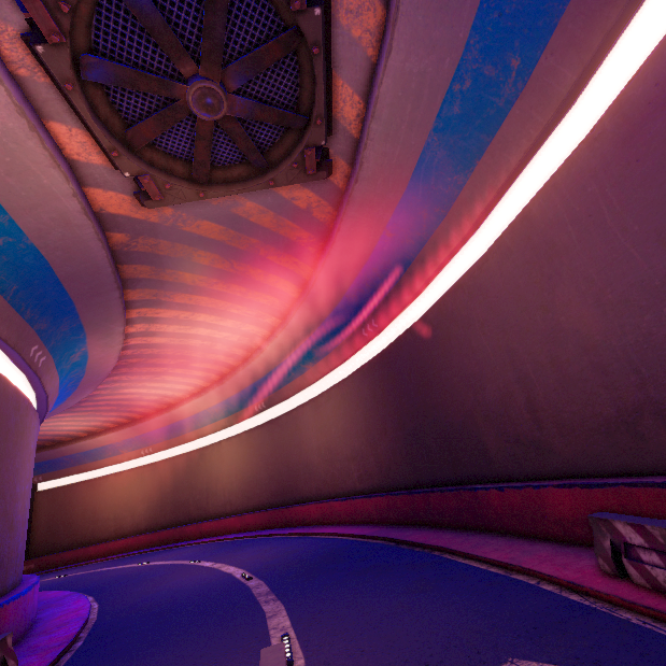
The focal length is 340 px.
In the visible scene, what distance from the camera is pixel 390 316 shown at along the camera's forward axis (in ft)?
50.6

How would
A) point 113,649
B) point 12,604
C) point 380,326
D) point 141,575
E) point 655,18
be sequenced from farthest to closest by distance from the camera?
point 141,575
point 380,326
point 12,604
point 113,649
point 655,18

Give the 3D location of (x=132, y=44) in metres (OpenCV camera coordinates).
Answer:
(-4.11, -5.92, 7.11)

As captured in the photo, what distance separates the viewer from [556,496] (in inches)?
319

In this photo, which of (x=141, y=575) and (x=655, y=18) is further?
(x=141, y=575)

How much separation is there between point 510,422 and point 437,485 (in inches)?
199

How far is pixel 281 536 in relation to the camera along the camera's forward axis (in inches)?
816

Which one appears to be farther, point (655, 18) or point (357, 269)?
point (357, 269)

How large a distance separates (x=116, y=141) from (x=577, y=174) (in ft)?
34.4

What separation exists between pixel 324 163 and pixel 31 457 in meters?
16.2

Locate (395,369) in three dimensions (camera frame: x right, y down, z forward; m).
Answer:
(2.87, 1.70, 15.89)

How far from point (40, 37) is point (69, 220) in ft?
15.2

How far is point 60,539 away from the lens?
3453cm

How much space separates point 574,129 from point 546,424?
270 inches

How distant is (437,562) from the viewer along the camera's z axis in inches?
360

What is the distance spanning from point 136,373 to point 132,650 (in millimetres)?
19150

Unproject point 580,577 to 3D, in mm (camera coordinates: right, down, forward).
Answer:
(4367, 4318, 6063)

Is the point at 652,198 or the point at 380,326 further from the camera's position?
the point at 380,326

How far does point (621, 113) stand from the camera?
618 cm

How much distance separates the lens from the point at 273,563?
1361cm

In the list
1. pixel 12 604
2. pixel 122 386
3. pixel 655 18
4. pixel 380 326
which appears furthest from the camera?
pixel 122 386

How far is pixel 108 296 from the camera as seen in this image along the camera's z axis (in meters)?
13.4

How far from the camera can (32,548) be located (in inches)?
1354
